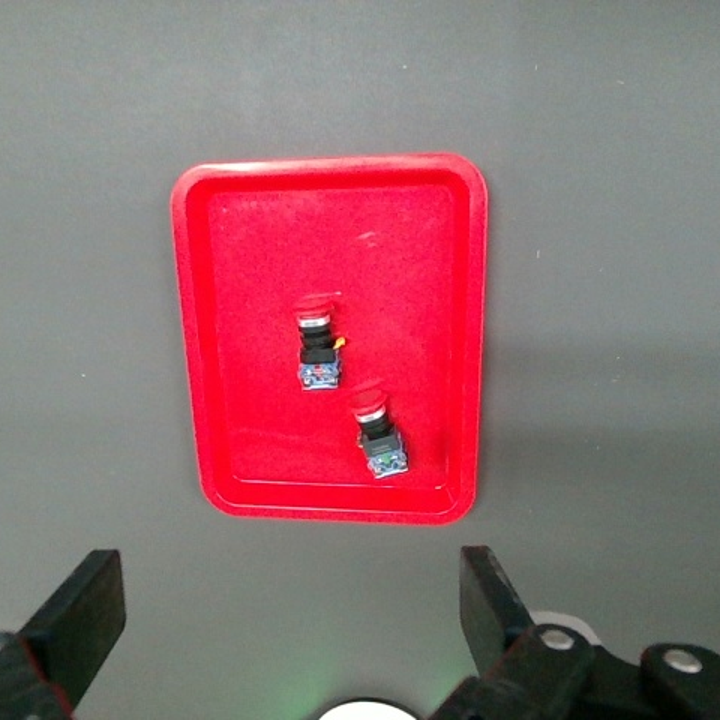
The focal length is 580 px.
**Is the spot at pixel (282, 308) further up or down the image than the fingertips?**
up

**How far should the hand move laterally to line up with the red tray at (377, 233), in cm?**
5.1 cm right

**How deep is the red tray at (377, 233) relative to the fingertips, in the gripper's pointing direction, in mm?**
approx. 358 mm

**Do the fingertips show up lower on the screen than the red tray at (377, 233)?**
yes

